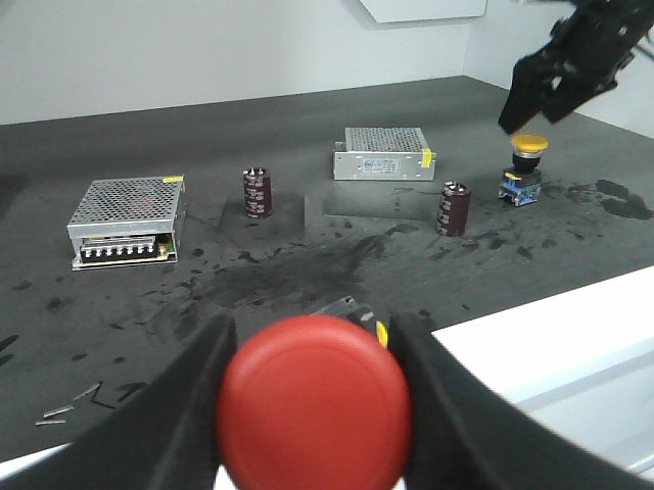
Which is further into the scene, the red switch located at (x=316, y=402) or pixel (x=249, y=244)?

pixel (x=249, y=244)

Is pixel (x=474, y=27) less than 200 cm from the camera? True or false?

True

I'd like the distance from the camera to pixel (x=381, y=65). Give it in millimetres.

I'd say 1092 mm.

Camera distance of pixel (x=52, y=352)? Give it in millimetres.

It's about 388 mm away.

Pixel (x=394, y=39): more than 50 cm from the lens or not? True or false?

True

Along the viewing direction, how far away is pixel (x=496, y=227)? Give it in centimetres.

55.5 cm from the camera.

